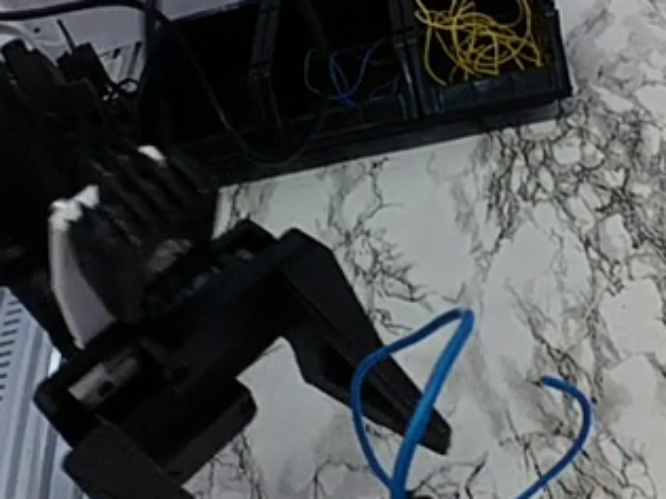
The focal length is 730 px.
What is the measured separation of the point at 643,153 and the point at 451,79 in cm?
17.7

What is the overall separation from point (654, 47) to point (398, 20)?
0.763 feet

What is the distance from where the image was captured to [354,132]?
0.577m

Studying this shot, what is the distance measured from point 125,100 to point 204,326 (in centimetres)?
53.3

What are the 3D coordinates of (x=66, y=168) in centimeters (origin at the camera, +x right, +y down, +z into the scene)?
(-10.1, -2.9, 26.3)

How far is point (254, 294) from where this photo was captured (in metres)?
0.245

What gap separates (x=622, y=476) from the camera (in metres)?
0.369

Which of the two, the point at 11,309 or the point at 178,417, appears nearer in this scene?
the point at 178,417

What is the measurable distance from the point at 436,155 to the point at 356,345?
0.360m

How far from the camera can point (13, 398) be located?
0.532 m

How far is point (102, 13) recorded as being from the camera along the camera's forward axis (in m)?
0.819

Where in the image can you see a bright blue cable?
(413, 402)

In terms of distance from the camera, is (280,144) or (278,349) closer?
(278,349)

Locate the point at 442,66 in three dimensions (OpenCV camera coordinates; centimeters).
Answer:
(9.3, -15.5, 60.1)

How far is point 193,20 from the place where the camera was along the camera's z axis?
2.223ft

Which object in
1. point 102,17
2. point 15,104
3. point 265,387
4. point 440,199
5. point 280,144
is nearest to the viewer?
point 15,104

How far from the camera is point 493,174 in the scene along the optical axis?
0.542 metres

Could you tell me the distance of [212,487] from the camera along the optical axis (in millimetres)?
438
